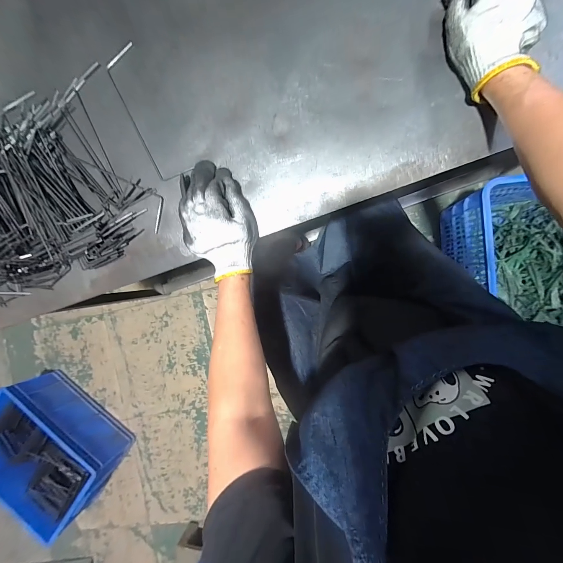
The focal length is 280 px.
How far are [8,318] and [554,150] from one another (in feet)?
2.617

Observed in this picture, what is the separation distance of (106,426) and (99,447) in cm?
9.8

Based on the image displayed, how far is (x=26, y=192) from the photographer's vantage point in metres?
0.434

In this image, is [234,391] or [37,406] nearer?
[234,391]

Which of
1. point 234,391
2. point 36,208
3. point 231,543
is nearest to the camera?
point 231,543

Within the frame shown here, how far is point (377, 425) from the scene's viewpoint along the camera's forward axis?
209 millimetres

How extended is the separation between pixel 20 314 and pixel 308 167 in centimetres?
55.7

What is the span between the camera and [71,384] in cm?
129.1

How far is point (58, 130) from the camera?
1.445ft

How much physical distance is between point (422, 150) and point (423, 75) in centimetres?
9.3

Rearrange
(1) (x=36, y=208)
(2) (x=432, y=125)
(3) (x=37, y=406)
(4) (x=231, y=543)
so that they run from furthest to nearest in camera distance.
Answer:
1. (3) (x=37, y=406)
2. (1) (x=36, y=208)
3. (2) (x=432, y=125)
4. (4) (x=231, y=543)

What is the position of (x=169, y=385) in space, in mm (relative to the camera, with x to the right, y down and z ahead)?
(-502, 463, 1235)

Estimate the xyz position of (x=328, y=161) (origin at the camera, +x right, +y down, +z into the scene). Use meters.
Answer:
(0.065, -0.167, 0.384)

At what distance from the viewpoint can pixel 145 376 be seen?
1275 millimetres

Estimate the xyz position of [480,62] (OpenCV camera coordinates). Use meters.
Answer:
(0.223, -0.246, 0.310)

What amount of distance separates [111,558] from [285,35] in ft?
6.879

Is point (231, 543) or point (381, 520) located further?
point (231, 543)

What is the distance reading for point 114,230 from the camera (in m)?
0.430

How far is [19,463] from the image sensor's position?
1226 mm

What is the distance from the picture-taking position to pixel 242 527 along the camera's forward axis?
20.8 cm

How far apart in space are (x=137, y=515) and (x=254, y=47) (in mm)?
1802

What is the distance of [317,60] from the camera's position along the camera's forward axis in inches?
14.75

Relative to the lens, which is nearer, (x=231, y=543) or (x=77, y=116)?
(x=231, y=543)
